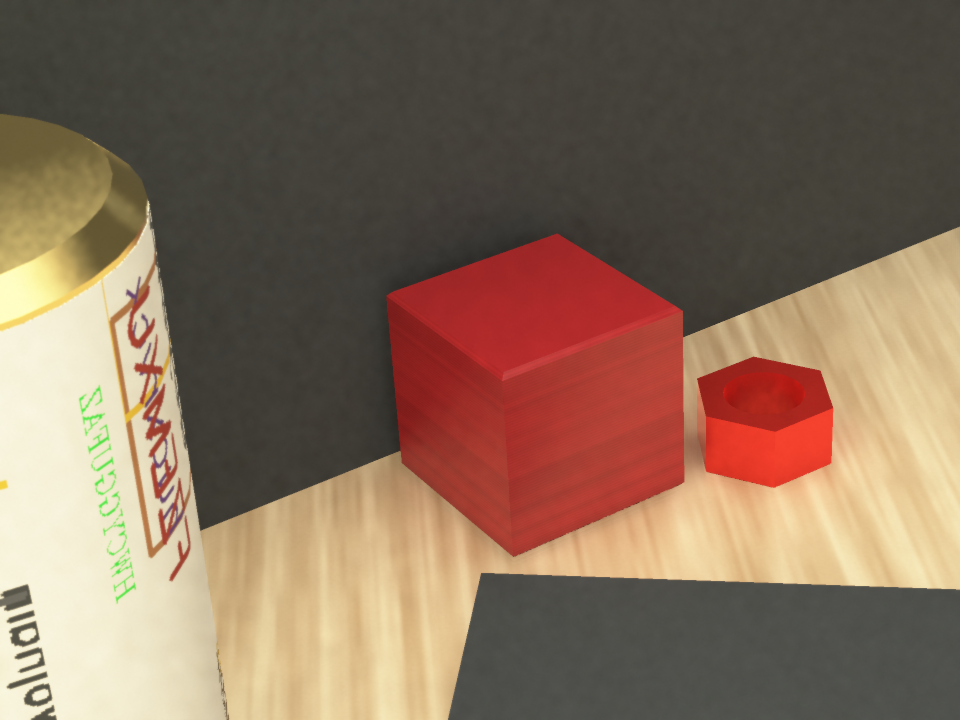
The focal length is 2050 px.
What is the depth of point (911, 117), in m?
0.479
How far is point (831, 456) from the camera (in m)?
0.416
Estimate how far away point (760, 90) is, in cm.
44.8
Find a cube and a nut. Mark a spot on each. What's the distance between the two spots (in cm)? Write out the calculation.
Cube: pixel (538, 390), depth ~ 38.1 cm
Nut: pixel (764, 421), depth ~ 40.8 cm
Difference in the image plane ~ 4.6 cm
Depth difference = 40.8 - 38.1 = 2.7 cm
Distance = sqrt(difference in the image plane**2 + depth difference**2) = sqrt(4.6**2 + 2.7**2) = 5.3 cm
